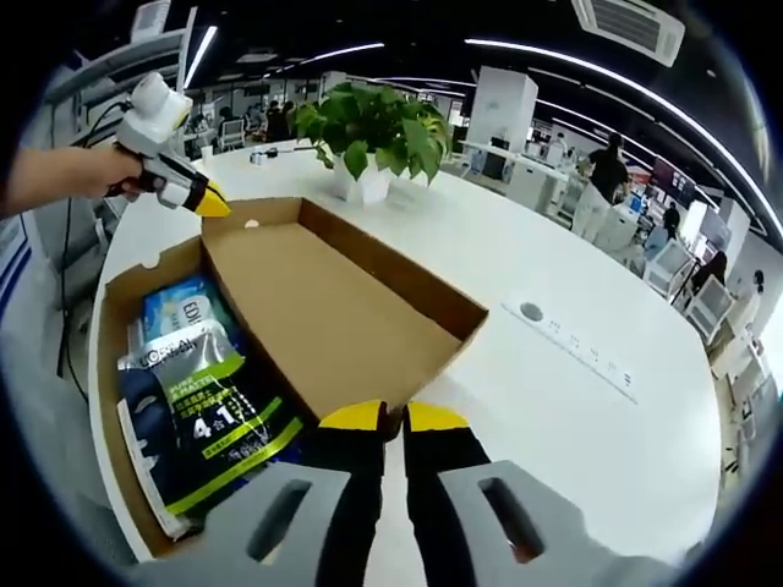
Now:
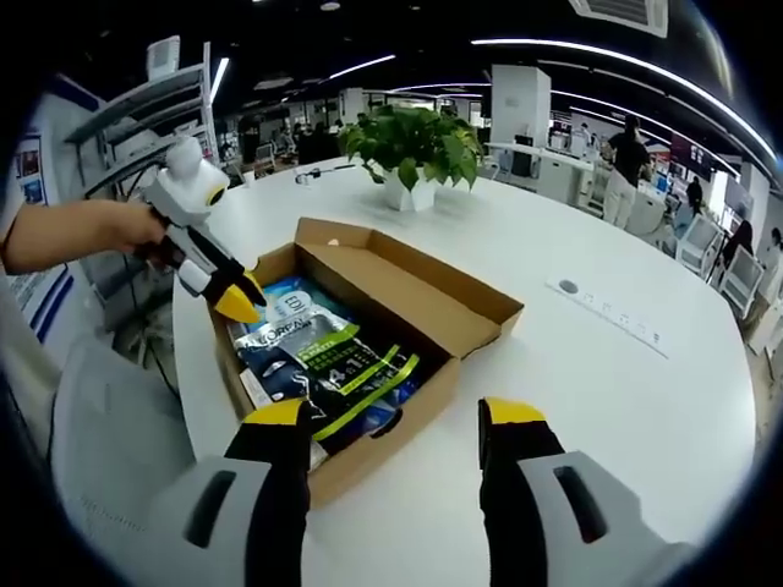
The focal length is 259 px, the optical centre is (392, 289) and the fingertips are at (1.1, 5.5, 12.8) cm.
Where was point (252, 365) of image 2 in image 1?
[128, 394]
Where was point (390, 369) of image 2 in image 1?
[265, 433]
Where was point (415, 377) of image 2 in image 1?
[297, 447]
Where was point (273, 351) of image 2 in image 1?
[149, 380]
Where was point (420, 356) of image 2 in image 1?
[303, 422]
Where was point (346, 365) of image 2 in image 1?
[216, 417]
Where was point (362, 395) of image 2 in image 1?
[227, 464]
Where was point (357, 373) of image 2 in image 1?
[226, 430]
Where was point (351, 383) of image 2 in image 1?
[217, 443]
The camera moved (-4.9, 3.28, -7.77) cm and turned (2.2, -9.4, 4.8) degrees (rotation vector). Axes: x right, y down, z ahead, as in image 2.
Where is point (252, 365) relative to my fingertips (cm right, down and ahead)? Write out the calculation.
In image 1: (128, 394)
Lens distortion: too large to triangulate
Depth ≈ 21.4 cm
Right of the camera ≈ -13.5 cm
Down from the camera ≈ 7.3 cm
Offset = (right, down, depth) − fingertips = (-13.5, 7.3, 21.4) − (1.1, 5.5, 12.8) = (-14.6, 1.8, 8.6) cm
Between the fingers? no
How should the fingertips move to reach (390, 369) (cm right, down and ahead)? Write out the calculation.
In image 1: (265, 433)
Lens distortion: too large to triangulate
Depth ≈ 21.7 cm
Right of the camera ≈ -0.2 cm
Down from the camera ≈ 7.0 cm
Offset = (right, down, depth) − fingertips = (-0.2, 7.0, 21.7) − (1.1, 5.5, 12.8) = (-1.3, 1.5, 8.9) cm
Between the fingers? no
